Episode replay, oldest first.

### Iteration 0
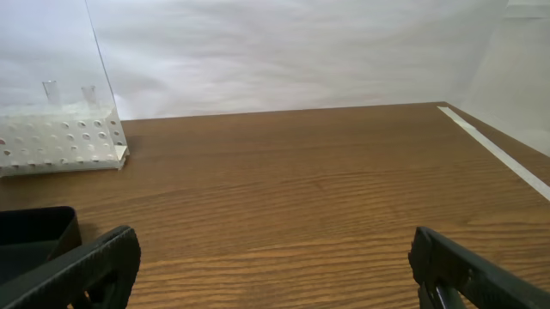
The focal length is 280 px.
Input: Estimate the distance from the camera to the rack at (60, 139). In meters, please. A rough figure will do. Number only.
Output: 0.40
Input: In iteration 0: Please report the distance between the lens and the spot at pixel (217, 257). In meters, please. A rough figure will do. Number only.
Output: 0.30

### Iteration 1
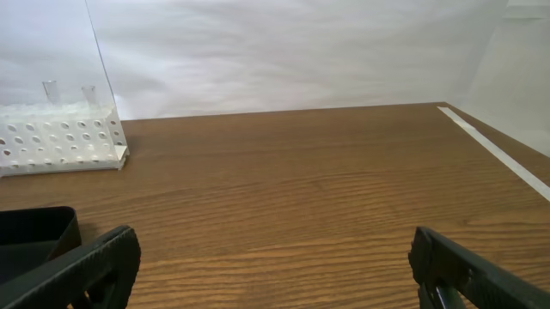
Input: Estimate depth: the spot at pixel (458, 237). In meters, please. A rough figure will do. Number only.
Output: 0.33
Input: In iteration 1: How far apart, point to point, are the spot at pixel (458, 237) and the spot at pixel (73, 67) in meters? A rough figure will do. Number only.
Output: 0.68
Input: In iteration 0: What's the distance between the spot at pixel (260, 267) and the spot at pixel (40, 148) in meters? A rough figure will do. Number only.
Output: 0.37

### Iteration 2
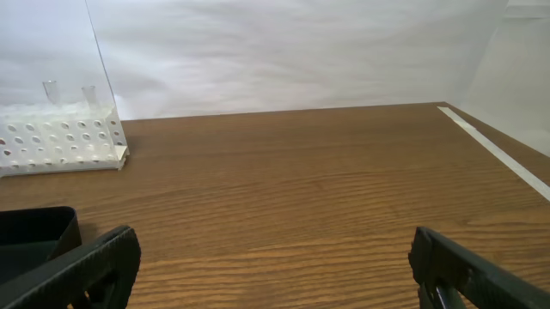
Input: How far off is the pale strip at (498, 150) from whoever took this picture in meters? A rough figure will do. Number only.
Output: 0.51
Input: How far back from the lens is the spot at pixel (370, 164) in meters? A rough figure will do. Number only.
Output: 0.46

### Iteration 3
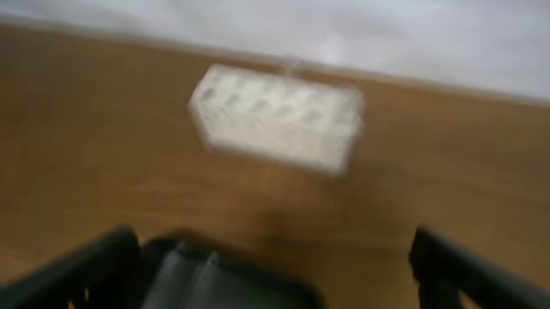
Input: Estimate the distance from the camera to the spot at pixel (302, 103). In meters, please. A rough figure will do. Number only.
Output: 0.30
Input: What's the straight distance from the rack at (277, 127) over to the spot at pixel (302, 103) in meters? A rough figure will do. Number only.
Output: 0.04
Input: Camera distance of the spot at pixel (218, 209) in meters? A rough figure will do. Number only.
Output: 0.34
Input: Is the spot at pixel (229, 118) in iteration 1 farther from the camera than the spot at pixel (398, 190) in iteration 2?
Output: yes
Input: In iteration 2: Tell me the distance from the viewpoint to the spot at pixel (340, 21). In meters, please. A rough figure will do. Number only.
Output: 0.56
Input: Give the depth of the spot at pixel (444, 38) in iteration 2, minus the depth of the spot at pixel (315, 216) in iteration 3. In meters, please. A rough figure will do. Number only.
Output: 0.29
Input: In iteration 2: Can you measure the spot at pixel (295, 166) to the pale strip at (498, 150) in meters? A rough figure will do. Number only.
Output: 0.38
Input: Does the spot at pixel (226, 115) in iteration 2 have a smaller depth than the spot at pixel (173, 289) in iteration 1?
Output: no
